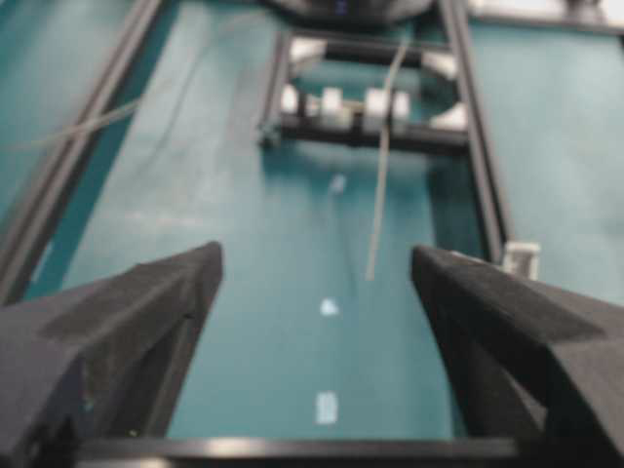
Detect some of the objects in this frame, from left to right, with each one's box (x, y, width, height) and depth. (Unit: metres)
black metal frame: [0, 0, 164, 305]; 0.401 m
black metal frame: [260, 0, 253, 262]; 0.426 m
black metal frame: [470, 9, 154, 27]; 0.719 m

